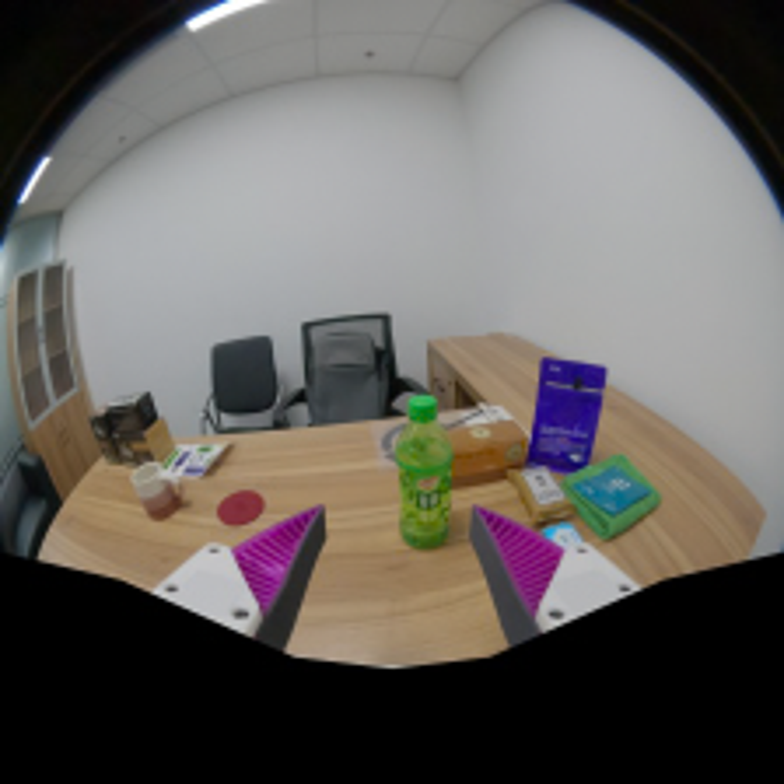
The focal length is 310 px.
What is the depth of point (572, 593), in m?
0.062
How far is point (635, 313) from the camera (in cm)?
64.5
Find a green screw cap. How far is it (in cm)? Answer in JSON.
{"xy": [421, 407], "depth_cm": 30.5}
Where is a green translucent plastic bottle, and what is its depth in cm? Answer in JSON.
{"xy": [421, 453], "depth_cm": 30.8}
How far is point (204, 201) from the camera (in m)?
1.239
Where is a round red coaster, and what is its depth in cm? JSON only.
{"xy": [243, 509], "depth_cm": 43.5}
